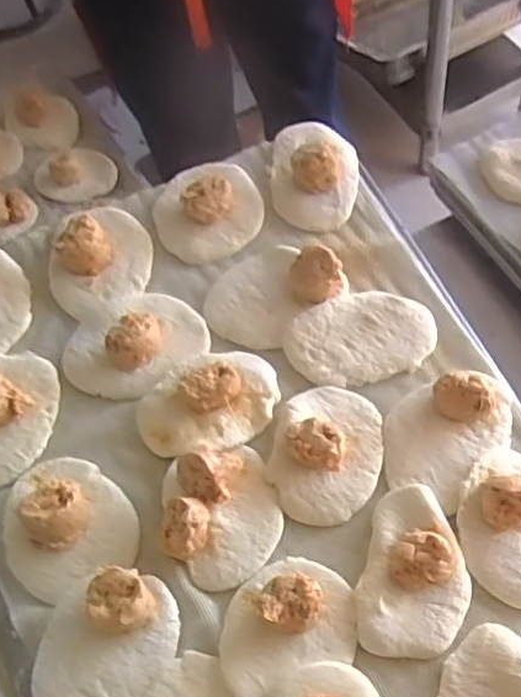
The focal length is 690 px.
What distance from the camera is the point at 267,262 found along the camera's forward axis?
23.48 inches

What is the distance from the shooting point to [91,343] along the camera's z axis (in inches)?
22.41

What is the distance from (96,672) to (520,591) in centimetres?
27.6

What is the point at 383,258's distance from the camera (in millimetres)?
583

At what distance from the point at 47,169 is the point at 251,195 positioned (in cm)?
49.0

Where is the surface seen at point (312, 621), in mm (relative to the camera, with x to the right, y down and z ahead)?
(32, 174, 414)

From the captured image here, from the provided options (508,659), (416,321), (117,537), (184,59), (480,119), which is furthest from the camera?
(480,119)

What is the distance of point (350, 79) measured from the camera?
6.174 feet

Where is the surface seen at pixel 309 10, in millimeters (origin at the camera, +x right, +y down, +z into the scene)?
(86, -481, 1170)

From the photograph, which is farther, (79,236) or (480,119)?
(480,119)

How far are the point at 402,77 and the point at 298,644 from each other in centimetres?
164.5

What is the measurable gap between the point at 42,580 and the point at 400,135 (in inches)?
67.55

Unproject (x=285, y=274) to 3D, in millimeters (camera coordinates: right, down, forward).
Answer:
(23, -53, 585)

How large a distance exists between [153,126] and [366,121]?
2.697 ft

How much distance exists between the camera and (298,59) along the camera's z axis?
123.3 centimetres

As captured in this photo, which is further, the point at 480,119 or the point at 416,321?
the point at 480,119

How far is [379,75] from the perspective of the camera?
1845 millimetres

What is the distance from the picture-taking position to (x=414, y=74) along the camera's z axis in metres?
1.80

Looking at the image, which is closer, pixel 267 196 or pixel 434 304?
pixel 434 304

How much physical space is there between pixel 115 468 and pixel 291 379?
0.14 m

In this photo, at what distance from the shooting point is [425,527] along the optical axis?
429 millimetres

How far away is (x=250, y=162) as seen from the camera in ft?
2.20

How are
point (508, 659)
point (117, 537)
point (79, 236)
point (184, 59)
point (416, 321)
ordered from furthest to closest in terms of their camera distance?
point (184, 59)
point (79, 236)
point (416, 321)
point (117, 537)
point (508, 659)
